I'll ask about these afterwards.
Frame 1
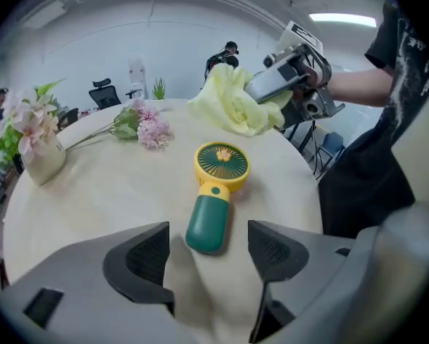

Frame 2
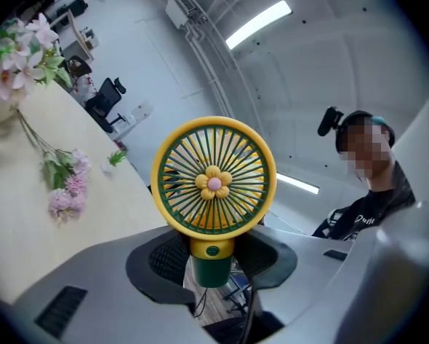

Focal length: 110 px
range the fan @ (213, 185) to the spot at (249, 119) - 3465 millimetres
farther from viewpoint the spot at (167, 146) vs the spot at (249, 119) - the spot at (249, 119)
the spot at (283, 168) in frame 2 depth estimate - 3608 millimetres
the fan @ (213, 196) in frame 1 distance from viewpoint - 113 millimetres
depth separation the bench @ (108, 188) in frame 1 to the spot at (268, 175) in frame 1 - 78 millimetres
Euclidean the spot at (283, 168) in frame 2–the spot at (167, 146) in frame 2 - 4327 millimetres
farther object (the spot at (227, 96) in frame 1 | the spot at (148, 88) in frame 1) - the spot at (148, 88) in frame 1
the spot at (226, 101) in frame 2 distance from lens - 2440 millimetres
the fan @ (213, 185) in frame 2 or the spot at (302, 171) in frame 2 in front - the fan @ (213, 185) in frame 2
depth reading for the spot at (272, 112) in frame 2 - 2654 millimetres
